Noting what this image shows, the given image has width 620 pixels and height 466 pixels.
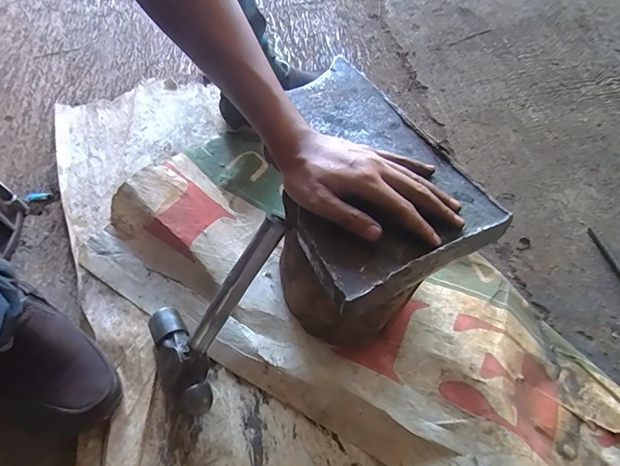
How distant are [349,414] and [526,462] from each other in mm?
192

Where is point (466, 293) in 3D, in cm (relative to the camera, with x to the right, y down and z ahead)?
(22.4, 8.6, 54.4)

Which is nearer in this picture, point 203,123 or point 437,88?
point 203,123

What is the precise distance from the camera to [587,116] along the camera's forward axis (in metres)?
0.731

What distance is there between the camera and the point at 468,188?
37.9cm

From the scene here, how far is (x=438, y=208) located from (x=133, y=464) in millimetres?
428

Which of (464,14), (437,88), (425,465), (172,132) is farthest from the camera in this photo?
(464,14)

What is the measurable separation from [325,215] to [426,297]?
28.7 centimetres

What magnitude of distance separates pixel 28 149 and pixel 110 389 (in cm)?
47.5

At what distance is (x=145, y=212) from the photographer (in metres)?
0.556

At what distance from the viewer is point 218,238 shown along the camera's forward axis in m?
0.569

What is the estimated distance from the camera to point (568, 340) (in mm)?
545

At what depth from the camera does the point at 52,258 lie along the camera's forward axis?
1.865 feet

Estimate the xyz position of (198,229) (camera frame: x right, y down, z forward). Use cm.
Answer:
(-16.3, -0.5, 55.8)

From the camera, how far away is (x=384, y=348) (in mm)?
519

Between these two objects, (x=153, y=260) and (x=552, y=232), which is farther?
(x=552, y=232)

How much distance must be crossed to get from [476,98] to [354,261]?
25.14 inches

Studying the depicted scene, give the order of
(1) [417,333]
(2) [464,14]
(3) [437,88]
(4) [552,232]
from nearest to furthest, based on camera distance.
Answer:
(1) [417,333], (4) [552,232], (3) [437,88], (2) [464,14]

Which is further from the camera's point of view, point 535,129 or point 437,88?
point 437,88

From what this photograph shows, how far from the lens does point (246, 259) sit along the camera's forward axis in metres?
0.414

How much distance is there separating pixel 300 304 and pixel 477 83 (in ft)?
2.071

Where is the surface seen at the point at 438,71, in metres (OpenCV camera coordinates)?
(0.285, -0.358, 0.847)

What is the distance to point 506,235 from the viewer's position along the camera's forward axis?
63.4 cm
